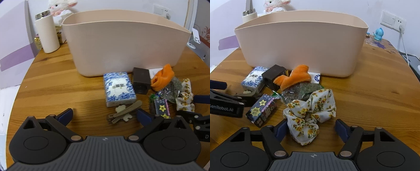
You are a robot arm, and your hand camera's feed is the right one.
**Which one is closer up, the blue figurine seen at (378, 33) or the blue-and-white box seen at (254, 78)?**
the blue-and-white box

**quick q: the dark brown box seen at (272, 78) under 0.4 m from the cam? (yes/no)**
yes

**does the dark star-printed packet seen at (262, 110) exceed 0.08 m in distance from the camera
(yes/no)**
yes

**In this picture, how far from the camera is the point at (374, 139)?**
0.066 m

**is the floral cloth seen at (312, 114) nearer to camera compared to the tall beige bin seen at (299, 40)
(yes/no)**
yes

